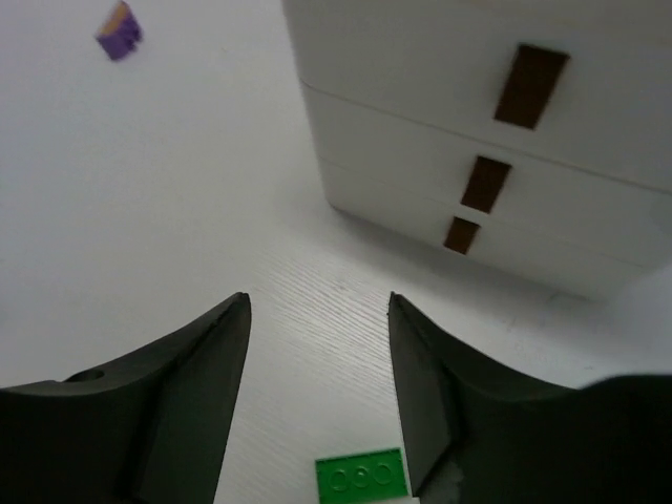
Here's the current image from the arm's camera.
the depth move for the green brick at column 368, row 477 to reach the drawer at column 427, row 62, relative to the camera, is closer
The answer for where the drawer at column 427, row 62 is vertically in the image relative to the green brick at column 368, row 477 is up.
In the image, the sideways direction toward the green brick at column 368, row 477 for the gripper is right.
